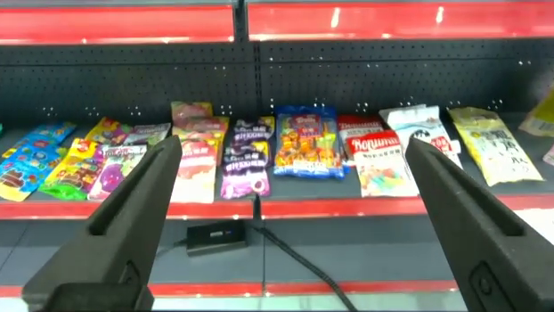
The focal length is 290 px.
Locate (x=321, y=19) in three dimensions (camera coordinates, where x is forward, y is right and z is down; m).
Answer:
(0.338, 0.051, -0.157)

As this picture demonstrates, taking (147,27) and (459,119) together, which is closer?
(147,27)

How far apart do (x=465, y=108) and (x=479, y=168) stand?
22.1cm

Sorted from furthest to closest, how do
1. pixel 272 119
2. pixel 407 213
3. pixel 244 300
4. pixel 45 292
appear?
pixel 244 300 → pixel 272 119 → pixel 407 213 → pixel 45 292

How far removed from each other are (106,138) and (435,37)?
755 mm

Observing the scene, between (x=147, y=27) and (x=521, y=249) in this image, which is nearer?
(x=521, y=249)

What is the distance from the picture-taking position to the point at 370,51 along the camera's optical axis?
694 mm

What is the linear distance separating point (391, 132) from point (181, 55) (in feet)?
1.750

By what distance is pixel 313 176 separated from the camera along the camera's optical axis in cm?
65.3

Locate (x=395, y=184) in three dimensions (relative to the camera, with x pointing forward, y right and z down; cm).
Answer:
(64.3, 26.2, 6.5)

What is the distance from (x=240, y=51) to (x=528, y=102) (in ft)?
2.667

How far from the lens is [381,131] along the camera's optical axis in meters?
0.720

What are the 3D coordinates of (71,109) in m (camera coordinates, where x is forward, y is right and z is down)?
(0.779, -0.554, -0.126)

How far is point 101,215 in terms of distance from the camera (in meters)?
0.080

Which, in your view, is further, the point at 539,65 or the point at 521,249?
the point at 539,65

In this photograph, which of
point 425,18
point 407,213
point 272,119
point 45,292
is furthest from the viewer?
point 272,119

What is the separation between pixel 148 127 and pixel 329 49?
0.516 m

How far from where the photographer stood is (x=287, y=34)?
1.141ft

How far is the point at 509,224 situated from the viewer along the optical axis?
0.080 metres

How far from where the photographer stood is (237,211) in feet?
2.086

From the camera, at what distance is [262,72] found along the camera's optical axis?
0.722 meters

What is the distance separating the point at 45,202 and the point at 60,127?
0.812 ft

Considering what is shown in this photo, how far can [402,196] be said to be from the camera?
2.085 feet
